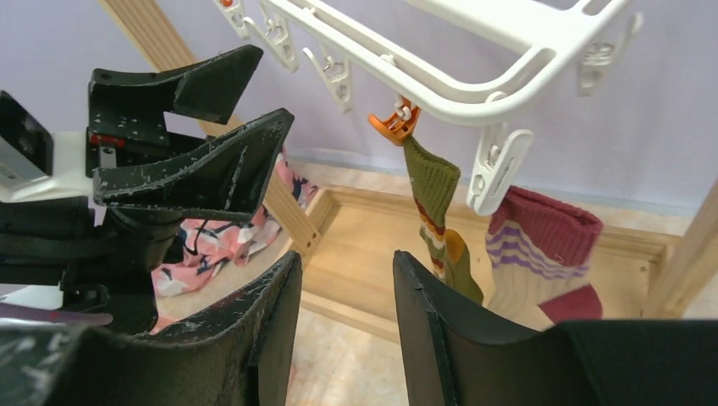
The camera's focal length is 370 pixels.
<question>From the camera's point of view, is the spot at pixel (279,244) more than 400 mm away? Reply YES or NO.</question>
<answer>YES</answer>
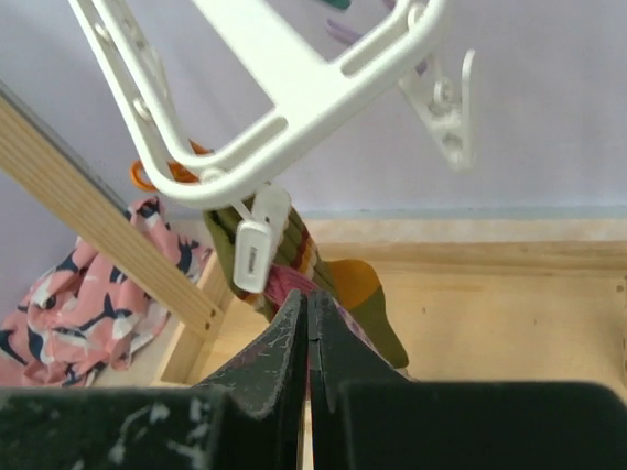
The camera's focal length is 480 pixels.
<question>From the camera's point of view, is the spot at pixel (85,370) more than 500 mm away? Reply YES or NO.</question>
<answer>YES</answer>
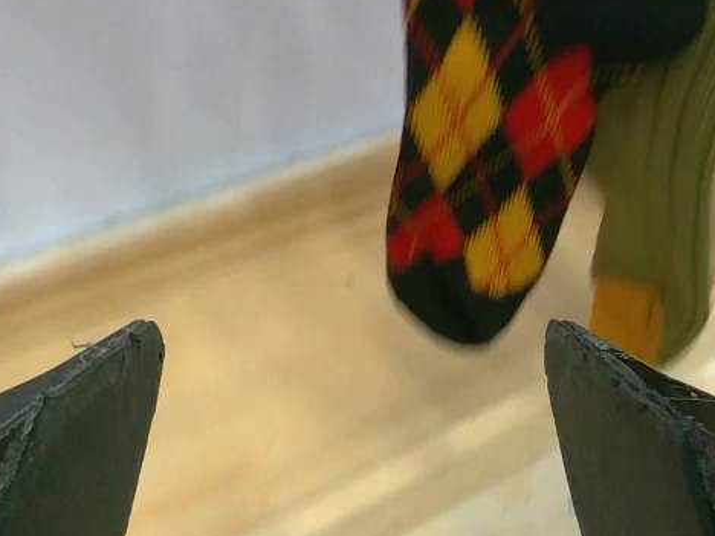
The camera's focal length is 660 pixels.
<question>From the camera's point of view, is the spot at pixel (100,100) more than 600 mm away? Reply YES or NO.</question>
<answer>NO</answer>
